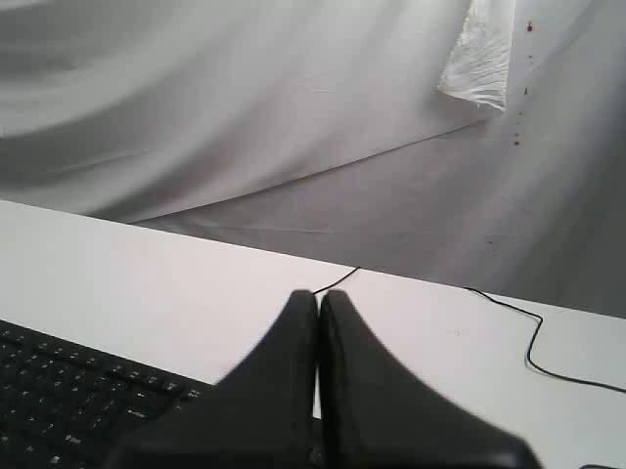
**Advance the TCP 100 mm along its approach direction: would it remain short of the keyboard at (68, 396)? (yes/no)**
Yes

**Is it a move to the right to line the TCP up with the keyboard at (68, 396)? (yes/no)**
No

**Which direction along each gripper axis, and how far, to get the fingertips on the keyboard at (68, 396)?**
197 mm left, 204 mm down, 222 mm forward

